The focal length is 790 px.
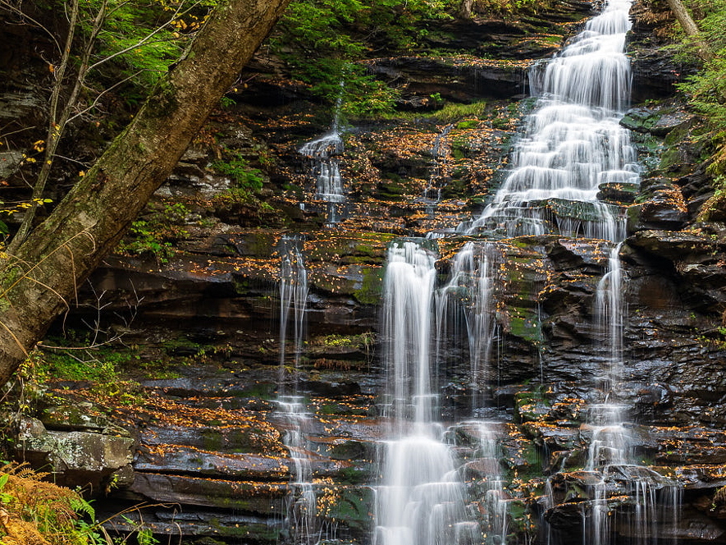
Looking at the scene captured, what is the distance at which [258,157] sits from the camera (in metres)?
17.8

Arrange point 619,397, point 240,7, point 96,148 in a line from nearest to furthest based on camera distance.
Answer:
point 240,7 → point 619,397 → point 96,148

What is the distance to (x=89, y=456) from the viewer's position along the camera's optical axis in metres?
9.81

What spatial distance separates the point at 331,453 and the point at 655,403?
5372mm

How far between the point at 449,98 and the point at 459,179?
165 inches

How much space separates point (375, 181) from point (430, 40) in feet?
21.5

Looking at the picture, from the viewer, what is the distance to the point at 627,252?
14.2m

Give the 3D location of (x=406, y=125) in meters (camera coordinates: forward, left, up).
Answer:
(19.41, -1.13, 3.55)

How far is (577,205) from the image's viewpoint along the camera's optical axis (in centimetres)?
1544

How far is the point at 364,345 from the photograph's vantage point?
13.6 metres

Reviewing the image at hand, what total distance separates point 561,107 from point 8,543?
18.2m

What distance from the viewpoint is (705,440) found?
435 inches

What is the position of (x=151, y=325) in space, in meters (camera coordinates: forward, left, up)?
(14.21, 3.40, -0.90)

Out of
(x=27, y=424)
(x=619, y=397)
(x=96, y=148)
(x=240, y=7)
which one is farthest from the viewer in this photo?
(x=96, y=148)

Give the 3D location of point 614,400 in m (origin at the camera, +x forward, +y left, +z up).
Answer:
(12.59, -4.19, -2.13)

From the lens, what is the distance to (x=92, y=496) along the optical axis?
960cm

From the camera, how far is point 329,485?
1078 cm

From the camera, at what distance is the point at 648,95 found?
19.2 metres

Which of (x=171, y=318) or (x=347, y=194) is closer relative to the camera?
(x=171, y=318)

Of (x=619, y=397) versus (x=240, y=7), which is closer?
(x=240, y=7)

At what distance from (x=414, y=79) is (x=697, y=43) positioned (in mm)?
7795

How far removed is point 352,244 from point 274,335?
214cm

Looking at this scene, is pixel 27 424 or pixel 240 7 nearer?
pixel 240 7
